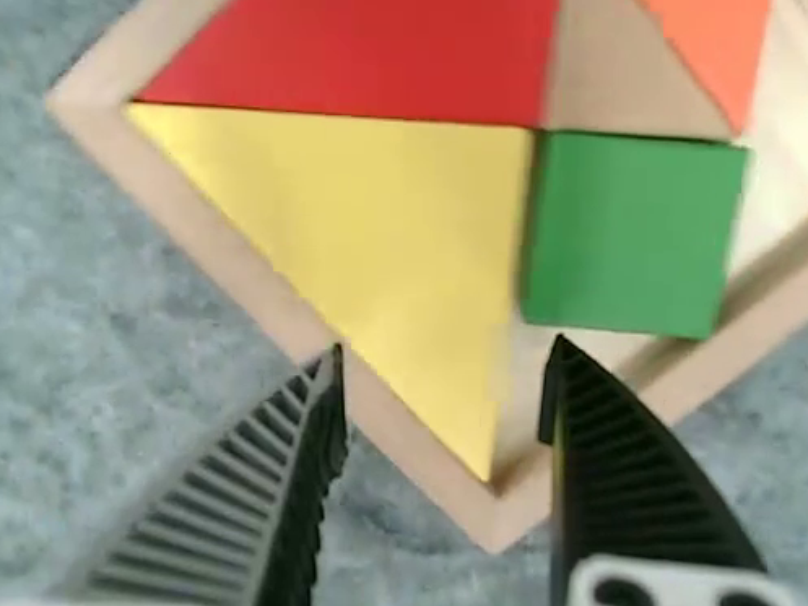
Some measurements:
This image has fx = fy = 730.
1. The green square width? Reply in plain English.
Approximately 37 mm.
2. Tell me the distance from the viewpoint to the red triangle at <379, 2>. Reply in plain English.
Depth: 123 mm.
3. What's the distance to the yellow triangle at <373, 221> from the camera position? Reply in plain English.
I'd say 133 mm.
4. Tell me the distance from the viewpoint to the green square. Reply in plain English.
Somewhere near 133 mm.
